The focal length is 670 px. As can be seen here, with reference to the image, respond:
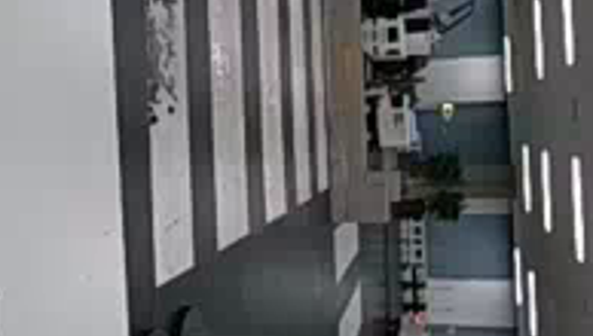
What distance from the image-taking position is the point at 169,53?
8.742 ft

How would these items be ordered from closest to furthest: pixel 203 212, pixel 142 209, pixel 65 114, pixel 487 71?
pixel 65 114
pixel 142 209
pixel 203 212
pixel 487 71

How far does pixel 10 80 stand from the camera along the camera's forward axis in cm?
45.6

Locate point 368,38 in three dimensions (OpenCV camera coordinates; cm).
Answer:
(95.7, -177.1, 901.7)

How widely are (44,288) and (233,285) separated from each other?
9.855ft

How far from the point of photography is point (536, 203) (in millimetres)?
11527

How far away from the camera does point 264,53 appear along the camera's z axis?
4184 millimetres

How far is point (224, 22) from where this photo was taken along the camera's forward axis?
3.38 m

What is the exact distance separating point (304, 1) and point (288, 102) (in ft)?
3.76

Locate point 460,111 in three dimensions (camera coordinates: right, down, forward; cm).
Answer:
(320.8, -114.6, 1346.4)

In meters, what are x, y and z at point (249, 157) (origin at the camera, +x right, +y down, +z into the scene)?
(-0.278, -0.065, 3.808)

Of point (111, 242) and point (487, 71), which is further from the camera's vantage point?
point (487, 71)

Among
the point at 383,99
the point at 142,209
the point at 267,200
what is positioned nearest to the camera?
the point at 142,209

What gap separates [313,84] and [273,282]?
216.9cm

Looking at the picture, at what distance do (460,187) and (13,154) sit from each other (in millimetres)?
13548

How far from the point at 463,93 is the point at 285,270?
9.68m

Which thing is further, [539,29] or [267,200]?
[539,29]

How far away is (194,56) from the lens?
2.96 meters

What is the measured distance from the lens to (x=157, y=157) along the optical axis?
2.54 m

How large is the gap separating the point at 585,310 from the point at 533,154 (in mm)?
3747

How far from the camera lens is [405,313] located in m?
13.41

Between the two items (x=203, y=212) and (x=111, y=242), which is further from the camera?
(x=203, y=212)

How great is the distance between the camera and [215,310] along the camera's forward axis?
3193mm
